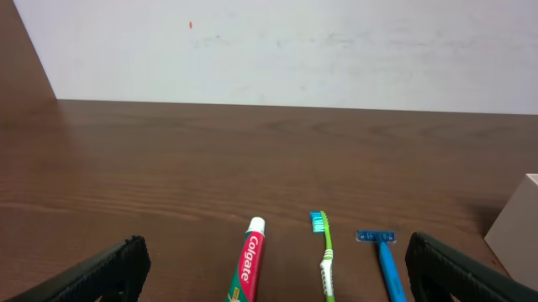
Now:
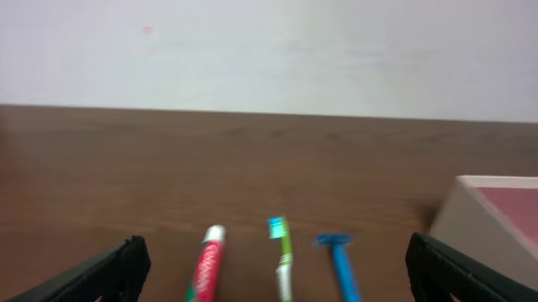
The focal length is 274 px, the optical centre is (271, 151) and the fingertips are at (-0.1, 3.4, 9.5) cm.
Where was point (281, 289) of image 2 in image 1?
[324, 284]
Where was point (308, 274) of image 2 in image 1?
[352, 270]
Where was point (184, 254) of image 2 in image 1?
[228, 243]
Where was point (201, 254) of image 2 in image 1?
[244, 244]
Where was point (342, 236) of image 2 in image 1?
[388, 233]
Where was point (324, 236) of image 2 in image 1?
[368, 233]
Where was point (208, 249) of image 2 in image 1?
[250, 240]
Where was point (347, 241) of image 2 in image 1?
[393, 238]
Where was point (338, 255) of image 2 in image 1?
[384, 252]
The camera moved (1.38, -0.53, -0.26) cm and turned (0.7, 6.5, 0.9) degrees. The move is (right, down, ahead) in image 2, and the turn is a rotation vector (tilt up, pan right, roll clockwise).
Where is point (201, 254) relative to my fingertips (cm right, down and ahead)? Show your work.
Match in image 1: (244, 244)
Lens distortion: small, but the parallax is too slight for a reliable depth
Depth ≈ 26.8 cm
Right of the camera = (x - centre x) * depth / focal length = (201 - 271) * 26.8 / 274 = -6.8 cm
Down from the camera = (y - centre y) * depth / focal length = (254 - 151) * 26.8 / 274 = 10.1 cm
Offset = (right, down, depth) - fingertips = (-6.8, 10.1, 26.8) - (-0.1, 3.4, 9.5) = (-6.7, 6.7, 17.3) cm
Would closing now pinch that exact spot? no
